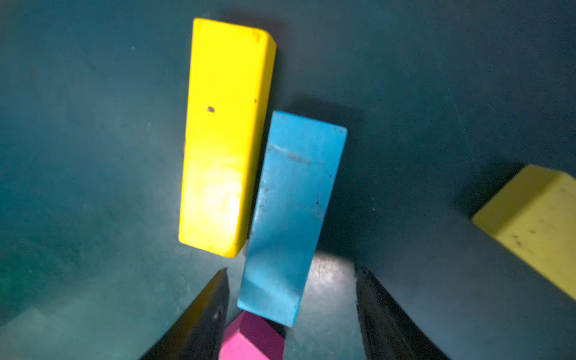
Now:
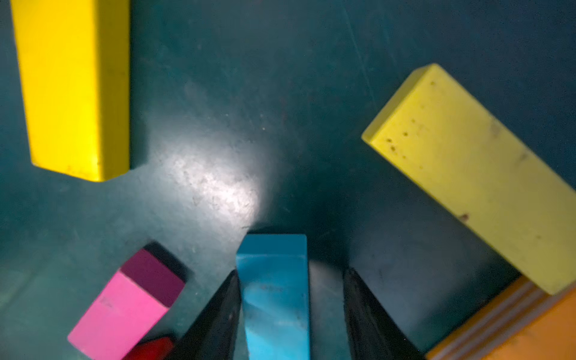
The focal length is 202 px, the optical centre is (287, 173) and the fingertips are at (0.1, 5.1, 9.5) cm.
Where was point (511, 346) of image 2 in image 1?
out of view
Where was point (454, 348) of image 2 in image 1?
out of view
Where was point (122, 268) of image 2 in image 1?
[241, 330]
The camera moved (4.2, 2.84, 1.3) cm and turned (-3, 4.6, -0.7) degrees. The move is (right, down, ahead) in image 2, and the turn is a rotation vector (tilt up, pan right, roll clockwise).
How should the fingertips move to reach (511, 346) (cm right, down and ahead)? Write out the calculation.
Match in image 1: out of view, so can't triangulate
Depth ≈ 8.1 cm
Right of the camera ≈ 9.0 cm
Down from the camera ≈ 6.5 cm
From the fingertips = (right, down, depth) - fingertips = (9.0, 6.5, 8.1) - (0.1, 5.1, 9.5) = (8.9, 1.4, -1.4) cm
If I closed now, would that point be between the fingertips? no
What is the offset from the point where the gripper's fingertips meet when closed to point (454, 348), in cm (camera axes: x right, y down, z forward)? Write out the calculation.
Match in image 1: out of view, so can't triangulate
Depth ≈ 9.4 cm
Right of the camera ≈ 7.8 cm
Down from the camera ≈ 7.6 cm
From the fingertips = (right, down, depth) - fingertips = (7.8, 7.6, 9.4) - (0.1, 5.1, 9.5) = (7.7, 2.5, -0.1) cm
If I closed now, would that point be between the fingertips? no
